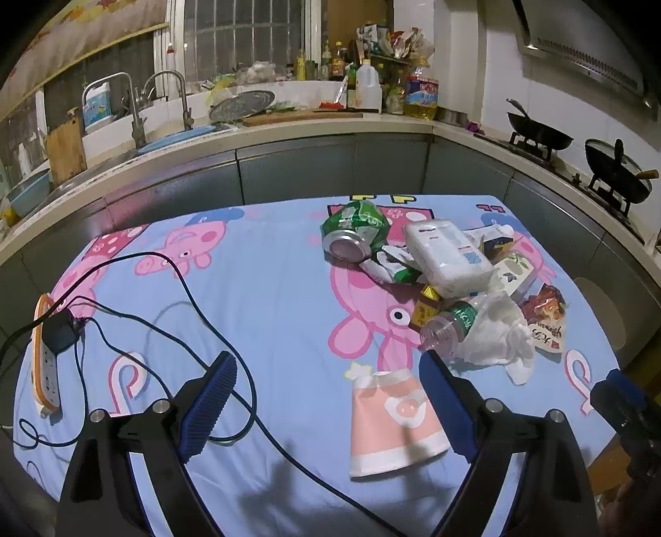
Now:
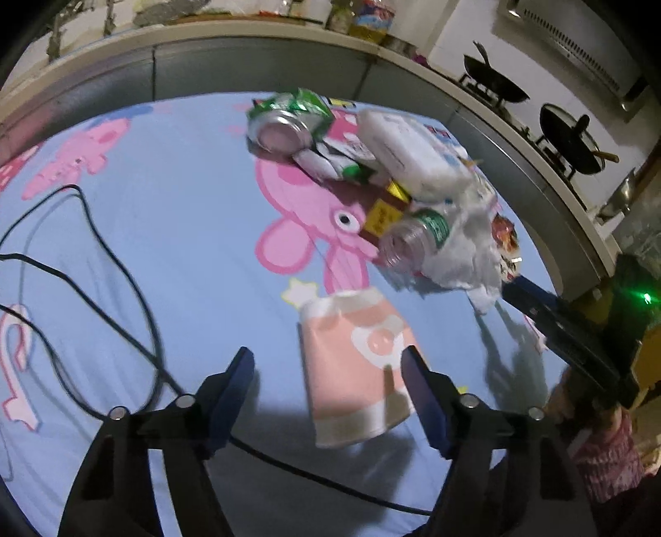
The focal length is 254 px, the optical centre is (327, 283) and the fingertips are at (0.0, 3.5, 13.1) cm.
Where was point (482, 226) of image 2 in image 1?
[507, 308]
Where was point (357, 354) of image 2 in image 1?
[387, 416]
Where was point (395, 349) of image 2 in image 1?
[419, 413]
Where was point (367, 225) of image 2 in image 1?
[414, 320]
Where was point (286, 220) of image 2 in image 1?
[352, 318]
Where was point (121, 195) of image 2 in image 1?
[226, 291]
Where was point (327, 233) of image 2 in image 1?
[383, 327]
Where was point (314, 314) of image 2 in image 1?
[358, 386]
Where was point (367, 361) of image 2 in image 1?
[395, 421]
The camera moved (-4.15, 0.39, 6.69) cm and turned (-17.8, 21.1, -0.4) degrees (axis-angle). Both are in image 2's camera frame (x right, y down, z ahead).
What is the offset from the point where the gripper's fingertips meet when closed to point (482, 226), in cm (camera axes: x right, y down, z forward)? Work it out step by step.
Same point in image 1: (507, 308)
Lens distortion: too large to triangulate
Depth by eye ≈ 19.0 cm
Right of the camera ≈ 13.8 cm
Down from the camera ≈ -5.1 cm
From the fingertips = (right, down, depth) - fingertips = (13.8, -5.1, 19.0) - (0.0, 3.5, 13.1) = (13.8, -8.6, 5.9) cm
Between the fingers? no
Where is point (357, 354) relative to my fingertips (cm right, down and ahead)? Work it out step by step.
Same point in image 1: (387, 416)
Lens distortion: too large to triangulate
Depth by eye ≈ 13.7 cm
Right of the camera ≈ 1.7 cm
Down from the camera ≈ 4.0 cm
From the fingertips = (right, down, depth) - fingertips = (1.7, 4.0, 13.7) - (0.0, 3.5, 13.1) = (1.7, 0.5, 0.6) cm
Between the fingers? yes
